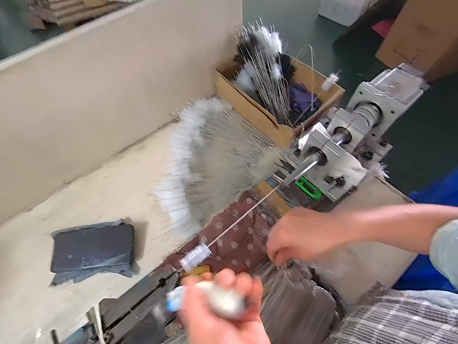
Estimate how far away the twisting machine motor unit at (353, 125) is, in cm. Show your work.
Edge pixels: (308, 181), (421, 74)
True size across the view ≈ 30.0 cm
Size in pixels = √((421 − 308)² + (181 − 74)²) = 156 px
Focal length ≈ 220 px
Distance = focal length × true size / size in pixels = 220 × 30.0 / 156 = 42.3 cm
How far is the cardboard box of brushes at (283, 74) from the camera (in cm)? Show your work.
Edge pixels: (235, 35), (325, 114)
True size across the view ≈ 30.5 cm
Size in pixels = √((325 − 235)² + (114 − 35)²) = 120 px
Distance = focal length × true size / size in pixels = 220 × 30.5 / 120 = 55.9 cm
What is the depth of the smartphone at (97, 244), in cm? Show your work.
Edge pixels: (53, 250), (134, 241)
True size across the view ≈ 16.5 cm
Size in pixels = √((134 − 53)² + (250 − 241)²) = 81 px
Distance = focal length × true size / size in pixels = 220 × 16.5 / 81 = 44.8 cm
